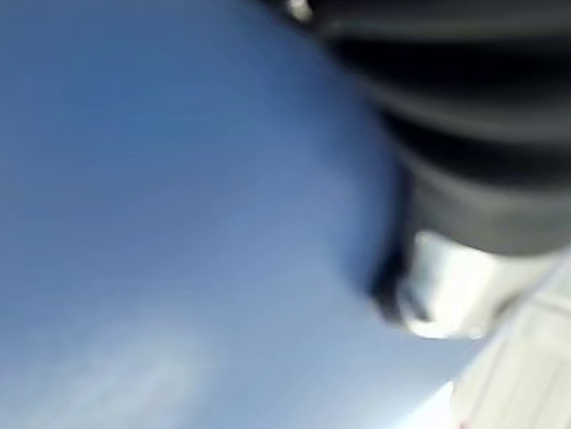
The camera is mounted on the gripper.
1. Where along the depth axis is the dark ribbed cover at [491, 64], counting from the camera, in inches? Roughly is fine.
2 in
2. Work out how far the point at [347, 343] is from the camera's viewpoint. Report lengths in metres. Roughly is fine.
0.12 m
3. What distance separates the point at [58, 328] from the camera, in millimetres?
84 mm
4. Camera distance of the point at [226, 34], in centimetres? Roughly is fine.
7 cm
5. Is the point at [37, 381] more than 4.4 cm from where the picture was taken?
yep
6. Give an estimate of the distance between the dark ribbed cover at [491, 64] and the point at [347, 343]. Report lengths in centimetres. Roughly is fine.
8 cm
